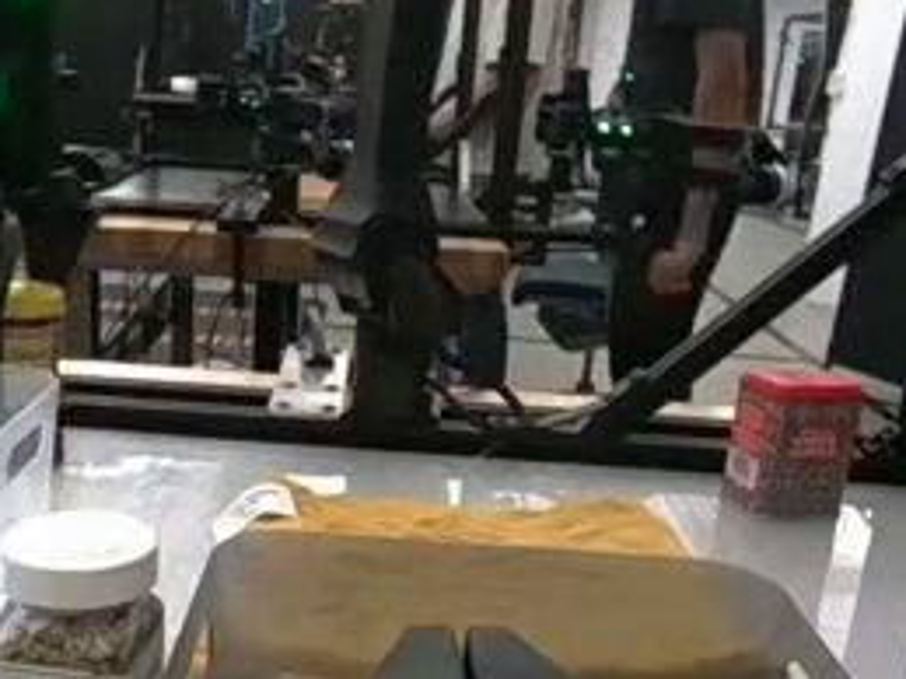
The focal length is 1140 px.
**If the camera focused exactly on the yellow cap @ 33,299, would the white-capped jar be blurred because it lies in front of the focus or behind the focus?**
In front of the focus.

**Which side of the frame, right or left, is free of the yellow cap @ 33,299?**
Right.

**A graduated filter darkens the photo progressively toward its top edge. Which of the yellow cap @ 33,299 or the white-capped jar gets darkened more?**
The yellow cap.

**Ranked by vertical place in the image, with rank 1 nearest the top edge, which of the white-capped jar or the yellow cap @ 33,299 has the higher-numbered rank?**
The white-capped jar.

